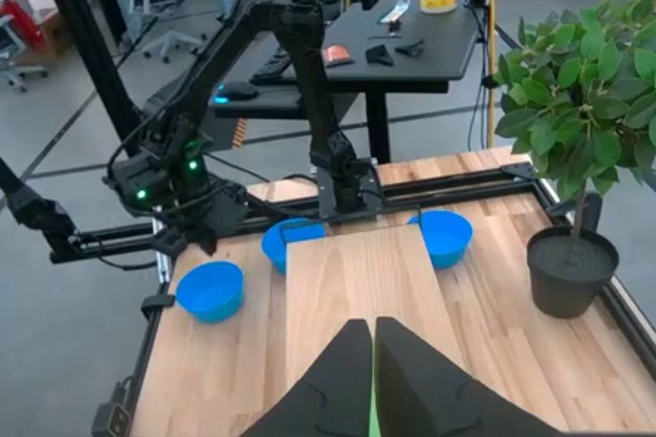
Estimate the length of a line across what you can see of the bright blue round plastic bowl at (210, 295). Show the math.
Actual size ~ 11.5 cm
Edges: (177, 292), (242, 292)
Apparent size = 242 - 177 = 65 px
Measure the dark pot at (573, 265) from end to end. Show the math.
Actual size ~ 11.5 cm
Edges: (572, 238), (572, 317)
Apparent size = 317 - 238 = 79 px
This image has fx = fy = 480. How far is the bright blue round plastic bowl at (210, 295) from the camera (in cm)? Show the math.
Distance from the camera = focal length * actual size / apparent size = 480 * 11.5 / 65 = 84.9 cm
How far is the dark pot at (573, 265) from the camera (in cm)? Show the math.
Distance from the camera = focal length * actual size / apparent size = 480 * 11.5 / 79 = 69.9 cm
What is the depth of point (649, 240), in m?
1.944
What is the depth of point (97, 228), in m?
2.562
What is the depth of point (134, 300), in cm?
211.0
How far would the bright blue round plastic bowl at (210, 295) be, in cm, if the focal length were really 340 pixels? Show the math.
Distance from the camera = focal length * actual size / apparent size = 340 * 11.5 / 65 = 60.2 cm
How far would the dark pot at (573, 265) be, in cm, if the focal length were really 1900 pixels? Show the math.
Distance from the camera = focal length * actual size / apparent size = 1900 * 11.5 / 79 = 276.6 cm
